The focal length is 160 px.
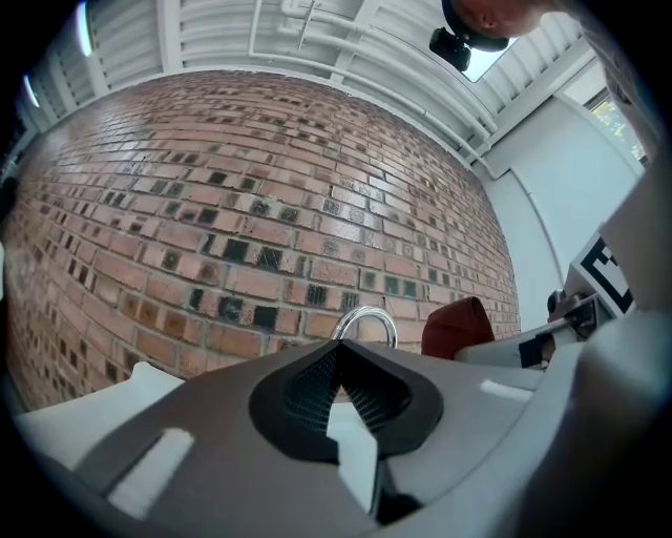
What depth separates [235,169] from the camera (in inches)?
13.80

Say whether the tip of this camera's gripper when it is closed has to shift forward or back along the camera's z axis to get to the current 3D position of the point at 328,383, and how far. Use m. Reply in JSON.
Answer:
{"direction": "back", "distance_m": 0.020}

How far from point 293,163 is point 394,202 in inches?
14.03

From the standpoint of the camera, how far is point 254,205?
0.345 m

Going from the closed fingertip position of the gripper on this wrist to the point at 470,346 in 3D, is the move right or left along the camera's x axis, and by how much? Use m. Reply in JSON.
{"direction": "right", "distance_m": 0.112}

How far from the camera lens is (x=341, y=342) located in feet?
0.337

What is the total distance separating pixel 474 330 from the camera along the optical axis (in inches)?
4.47

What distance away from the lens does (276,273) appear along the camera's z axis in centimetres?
32.3

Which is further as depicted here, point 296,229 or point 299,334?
point 296,229

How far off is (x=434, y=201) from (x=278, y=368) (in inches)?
31.92

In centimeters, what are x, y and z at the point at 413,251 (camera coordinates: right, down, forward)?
(24.5, -4.9, 47.8)

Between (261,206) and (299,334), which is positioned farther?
(261,206)

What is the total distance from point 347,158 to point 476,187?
1340 mm

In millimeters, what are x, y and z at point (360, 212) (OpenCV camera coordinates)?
(70, -158, 447)

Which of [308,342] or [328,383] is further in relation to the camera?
[308,342]

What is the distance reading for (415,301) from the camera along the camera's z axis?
42.9cm

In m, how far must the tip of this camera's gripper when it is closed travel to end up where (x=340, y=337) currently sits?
0.146

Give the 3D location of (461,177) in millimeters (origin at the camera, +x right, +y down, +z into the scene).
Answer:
(967, -697, 943)

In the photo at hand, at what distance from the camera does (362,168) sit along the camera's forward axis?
0.513m

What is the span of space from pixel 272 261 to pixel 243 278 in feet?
0.235

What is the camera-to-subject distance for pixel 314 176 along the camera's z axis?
0.430 metres

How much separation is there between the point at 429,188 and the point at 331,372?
0.843 m

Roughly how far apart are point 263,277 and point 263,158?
358 millimetres

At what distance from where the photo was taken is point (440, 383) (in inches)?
2.04

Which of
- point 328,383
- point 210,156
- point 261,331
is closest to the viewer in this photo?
point 328,383

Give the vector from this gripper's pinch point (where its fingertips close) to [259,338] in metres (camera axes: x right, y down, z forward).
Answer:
(-0.157, 0.087, 0.165)

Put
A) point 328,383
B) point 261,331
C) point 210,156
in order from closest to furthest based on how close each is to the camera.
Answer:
point 328,383, point 261,331, point 210,156
